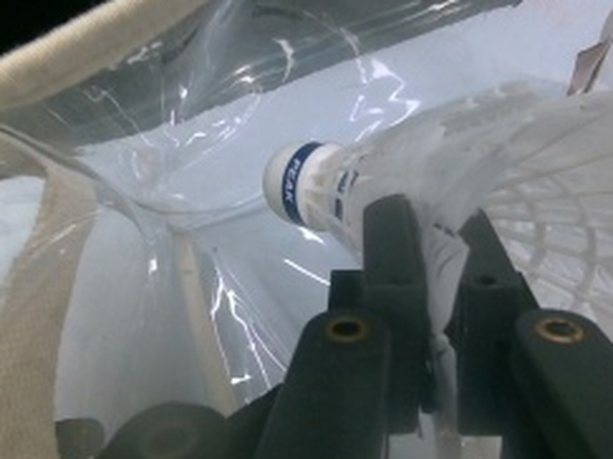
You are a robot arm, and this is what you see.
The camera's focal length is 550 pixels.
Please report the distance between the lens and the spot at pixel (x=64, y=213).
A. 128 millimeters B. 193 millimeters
A. 128 millimeters

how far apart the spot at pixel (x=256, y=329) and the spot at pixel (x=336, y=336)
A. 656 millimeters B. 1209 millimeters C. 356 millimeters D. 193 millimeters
D. 193 millimeters

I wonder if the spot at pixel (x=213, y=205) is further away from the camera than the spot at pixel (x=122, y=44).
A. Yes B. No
A. Yes

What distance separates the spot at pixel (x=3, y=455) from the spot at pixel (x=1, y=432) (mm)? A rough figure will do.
5 millimeters.

